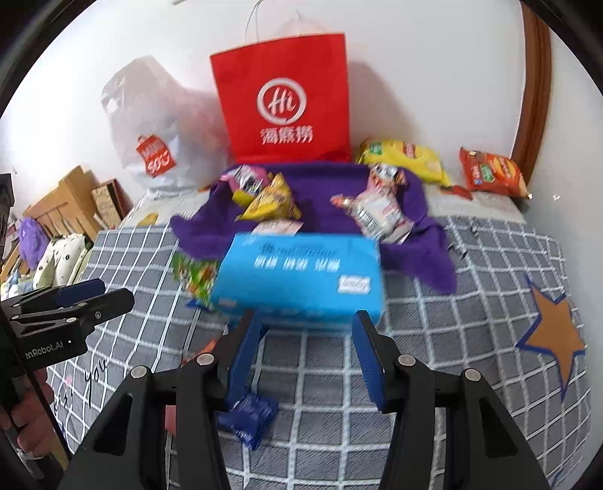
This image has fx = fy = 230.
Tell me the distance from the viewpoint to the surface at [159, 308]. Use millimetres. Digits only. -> 256
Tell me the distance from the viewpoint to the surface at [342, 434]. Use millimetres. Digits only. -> 152
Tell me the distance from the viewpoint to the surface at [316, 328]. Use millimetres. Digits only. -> 218
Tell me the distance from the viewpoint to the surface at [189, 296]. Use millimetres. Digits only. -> 267
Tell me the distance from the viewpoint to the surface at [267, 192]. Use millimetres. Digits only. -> 294
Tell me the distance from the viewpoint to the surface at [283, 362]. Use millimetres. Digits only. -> 207
